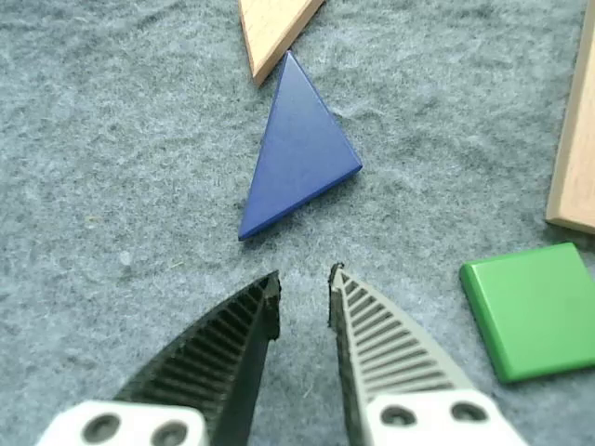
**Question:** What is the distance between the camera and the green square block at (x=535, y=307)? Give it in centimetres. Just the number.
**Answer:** 12.4

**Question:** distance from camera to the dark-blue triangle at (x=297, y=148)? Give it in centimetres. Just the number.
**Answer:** 13.8

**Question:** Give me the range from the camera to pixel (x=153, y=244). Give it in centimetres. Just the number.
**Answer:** 14.5

